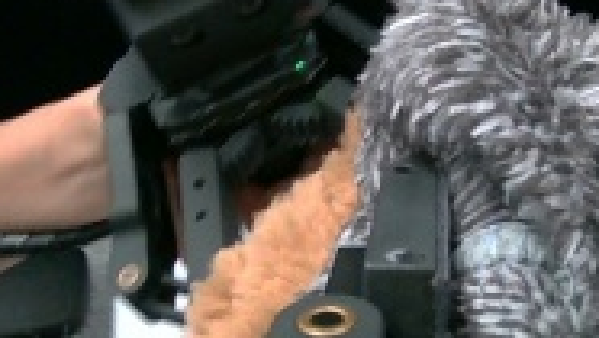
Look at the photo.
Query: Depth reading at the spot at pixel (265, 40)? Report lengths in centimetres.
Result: 21.0
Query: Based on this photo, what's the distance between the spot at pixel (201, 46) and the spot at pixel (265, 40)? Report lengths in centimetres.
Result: 2.0
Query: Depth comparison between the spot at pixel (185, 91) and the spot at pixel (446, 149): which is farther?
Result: spot at pixel (185, 91)
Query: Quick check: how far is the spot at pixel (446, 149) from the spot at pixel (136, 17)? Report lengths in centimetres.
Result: 12.0
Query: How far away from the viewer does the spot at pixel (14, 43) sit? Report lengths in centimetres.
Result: 118.0
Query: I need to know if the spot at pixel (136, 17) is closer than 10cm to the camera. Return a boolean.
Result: False
